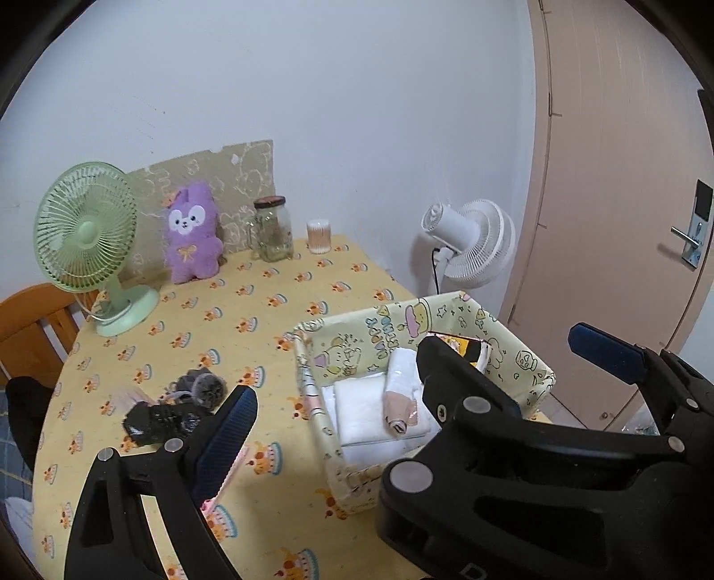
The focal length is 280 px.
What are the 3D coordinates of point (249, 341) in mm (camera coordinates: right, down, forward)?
(-161, 43, 376)

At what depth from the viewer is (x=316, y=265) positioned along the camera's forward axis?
582mm

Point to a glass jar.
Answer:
(272,232)

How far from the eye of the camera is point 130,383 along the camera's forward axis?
0.288 metres

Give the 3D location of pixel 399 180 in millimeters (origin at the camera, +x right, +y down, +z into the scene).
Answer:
(117, -397, 754)

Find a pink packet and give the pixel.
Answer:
[229,480]

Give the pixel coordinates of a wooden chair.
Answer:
(31, 326)

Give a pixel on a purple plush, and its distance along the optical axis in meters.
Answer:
(192, 237), 0.492 meters

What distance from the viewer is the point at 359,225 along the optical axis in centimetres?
78.2

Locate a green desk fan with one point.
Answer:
(89, 237)

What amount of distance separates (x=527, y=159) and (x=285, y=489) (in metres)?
1.358

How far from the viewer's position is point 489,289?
122.1cm

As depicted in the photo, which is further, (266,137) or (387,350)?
(266,137)

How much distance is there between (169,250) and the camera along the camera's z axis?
49.3 cm

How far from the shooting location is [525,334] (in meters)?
1.210

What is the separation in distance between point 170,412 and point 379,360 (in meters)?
0.239

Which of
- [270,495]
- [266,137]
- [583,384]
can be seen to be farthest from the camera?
[583,384]

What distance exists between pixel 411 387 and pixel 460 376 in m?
0.184

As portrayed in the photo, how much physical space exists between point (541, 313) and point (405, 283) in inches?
27.42

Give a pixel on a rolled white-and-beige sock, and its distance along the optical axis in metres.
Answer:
[400,402], 0.231 metres

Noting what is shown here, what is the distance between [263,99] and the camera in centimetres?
47.6

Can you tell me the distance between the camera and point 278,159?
22.90 inches

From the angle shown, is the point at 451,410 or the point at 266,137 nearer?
the point at 451,410
